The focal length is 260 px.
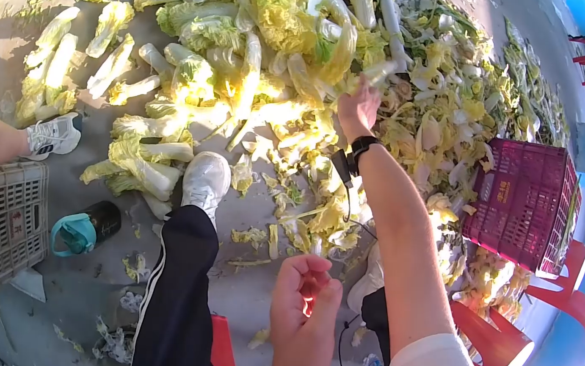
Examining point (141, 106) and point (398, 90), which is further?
point (398, 90)

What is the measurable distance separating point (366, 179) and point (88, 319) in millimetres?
1037

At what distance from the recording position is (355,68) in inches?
27.01

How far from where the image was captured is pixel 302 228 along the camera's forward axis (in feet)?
2.37

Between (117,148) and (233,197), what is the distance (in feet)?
1.13

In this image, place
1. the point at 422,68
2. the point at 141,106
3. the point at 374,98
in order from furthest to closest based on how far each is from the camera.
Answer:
the point at 422,68
the point at 141,106
the point at 374,98

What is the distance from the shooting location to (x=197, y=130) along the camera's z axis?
2.131 feet

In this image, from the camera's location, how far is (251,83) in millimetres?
587

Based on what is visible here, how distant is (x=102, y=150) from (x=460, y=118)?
3.543 ft

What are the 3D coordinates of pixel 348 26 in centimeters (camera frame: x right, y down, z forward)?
(14.3, -37.3, 53.0)

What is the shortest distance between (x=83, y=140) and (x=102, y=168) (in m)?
0.14

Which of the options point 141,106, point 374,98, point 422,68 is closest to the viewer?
point 374,98

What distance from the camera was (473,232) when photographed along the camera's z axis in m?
0.78

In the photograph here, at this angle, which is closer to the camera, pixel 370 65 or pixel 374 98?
pixel 374 98

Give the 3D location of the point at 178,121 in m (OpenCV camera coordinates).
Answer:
(-0.286, -0.161, 0.604)

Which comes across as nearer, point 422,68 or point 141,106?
point 141,106

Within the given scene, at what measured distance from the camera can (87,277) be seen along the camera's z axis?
63.6 centimetres

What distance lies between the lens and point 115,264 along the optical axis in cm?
64.6

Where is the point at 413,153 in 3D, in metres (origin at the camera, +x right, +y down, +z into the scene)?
(0.377, -0.093, 0.742)

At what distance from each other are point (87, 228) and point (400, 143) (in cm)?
89.0

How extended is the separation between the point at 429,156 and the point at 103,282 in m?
1.15

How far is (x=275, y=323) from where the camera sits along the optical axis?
0.702 feet

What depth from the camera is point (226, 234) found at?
27.44 inches
